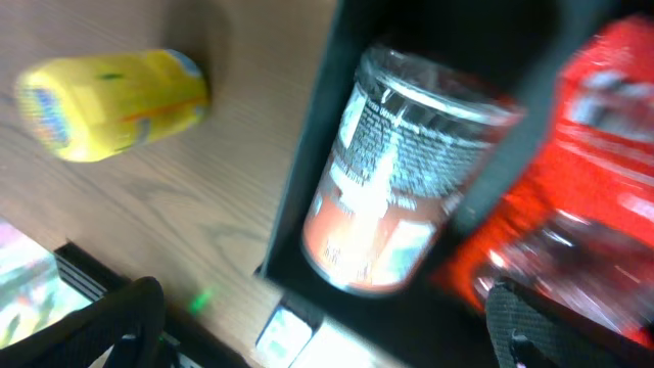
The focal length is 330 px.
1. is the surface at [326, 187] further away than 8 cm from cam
yes
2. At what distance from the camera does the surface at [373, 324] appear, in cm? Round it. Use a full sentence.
The depth of the surface at [373, 324] is 16 cm.
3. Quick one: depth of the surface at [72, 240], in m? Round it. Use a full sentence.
The surface at [72, 240] has a depth from the camera of 0.45 m.
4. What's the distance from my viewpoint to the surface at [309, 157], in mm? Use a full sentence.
The surface at [309, 157] is at a depth of 149 mm.
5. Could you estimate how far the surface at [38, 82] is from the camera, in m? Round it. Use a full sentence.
The camera is separated from the surface at [38, 82] by 0.17 m.
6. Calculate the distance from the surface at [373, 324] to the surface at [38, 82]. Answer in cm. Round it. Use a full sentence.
Taking depth into account, the surface at [373, 324] and the surface at [38, 82] are 21 cm apart.
